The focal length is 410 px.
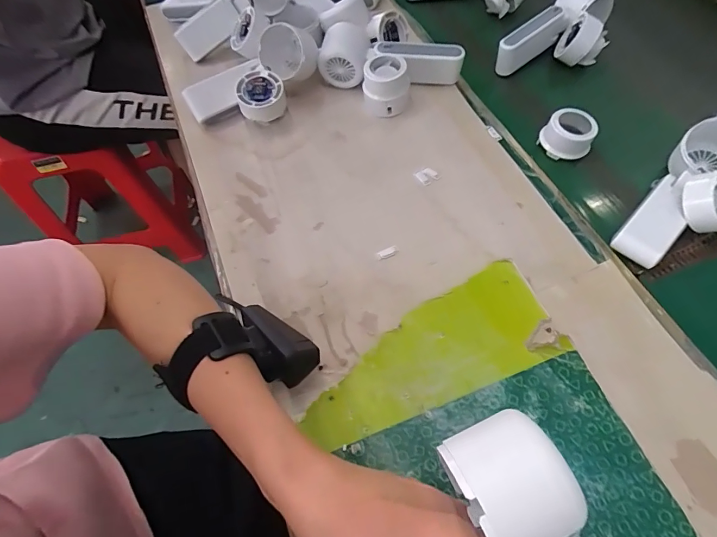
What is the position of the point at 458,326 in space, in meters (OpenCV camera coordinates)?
(0.086, 0.050, 0.354)

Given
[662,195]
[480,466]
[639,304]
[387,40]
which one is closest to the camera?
[480,466]

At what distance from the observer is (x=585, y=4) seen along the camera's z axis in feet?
1.669

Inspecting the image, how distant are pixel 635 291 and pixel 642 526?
0.184 metres

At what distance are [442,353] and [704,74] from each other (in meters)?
0.492

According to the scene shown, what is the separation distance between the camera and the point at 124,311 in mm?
270

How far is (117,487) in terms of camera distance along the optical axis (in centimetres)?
41.4

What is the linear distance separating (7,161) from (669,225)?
46.70 inches

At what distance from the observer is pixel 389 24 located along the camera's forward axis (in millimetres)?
487

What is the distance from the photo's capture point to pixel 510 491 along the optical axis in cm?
18.9

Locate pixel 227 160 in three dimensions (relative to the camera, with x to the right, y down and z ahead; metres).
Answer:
(-0.149, -0.123, 0.469)

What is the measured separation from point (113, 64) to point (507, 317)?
0.859 meters

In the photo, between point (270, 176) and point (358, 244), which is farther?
point (270, 176)

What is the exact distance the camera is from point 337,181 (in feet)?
1.441

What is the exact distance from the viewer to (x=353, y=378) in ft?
1.095

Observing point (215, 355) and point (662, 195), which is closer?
point (215, 355)

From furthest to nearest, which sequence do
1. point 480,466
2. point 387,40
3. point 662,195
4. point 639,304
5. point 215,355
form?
point 387,40 > point 662,195 > point 639,304 > point 215,355 > point 480,466

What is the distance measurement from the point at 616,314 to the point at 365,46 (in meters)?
0.396

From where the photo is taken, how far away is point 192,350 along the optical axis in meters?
0.257

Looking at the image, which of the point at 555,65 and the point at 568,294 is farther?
the point at 555,65

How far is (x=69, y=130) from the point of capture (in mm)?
825

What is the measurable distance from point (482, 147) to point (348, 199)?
0.527 feet

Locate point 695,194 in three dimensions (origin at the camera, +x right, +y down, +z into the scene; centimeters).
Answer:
(30.0, -6.6, 36.7)
